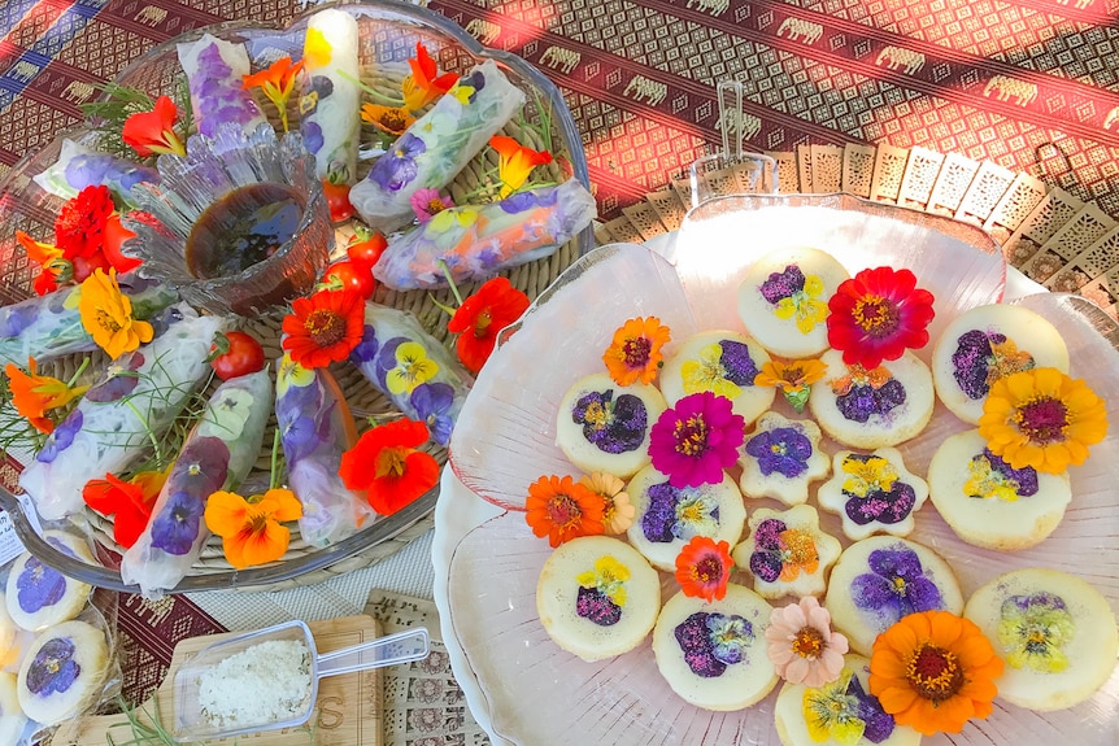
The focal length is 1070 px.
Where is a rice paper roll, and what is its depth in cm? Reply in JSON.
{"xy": [199, 480], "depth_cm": 46.4}
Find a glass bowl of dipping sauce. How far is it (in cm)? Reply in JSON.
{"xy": [235, 221], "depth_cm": 52.3}
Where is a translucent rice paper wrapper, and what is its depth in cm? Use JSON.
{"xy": [487, 236], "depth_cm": 49.5}
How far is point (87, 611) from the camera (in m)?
0.508
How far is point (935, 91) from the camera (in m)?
0.600
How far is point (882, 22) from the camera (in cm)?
63.3
